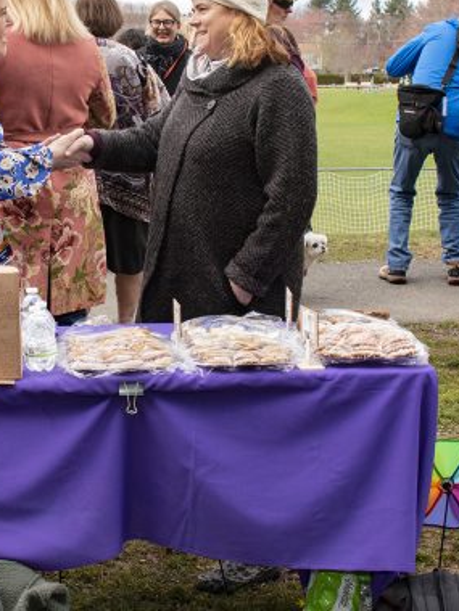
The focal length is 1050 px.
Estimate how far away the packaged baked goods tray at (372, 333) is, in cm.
303.4
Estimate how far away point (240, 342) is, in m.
3.109
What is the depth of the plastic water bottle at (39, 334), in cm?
313.3
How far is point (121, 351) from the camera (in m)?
3.048
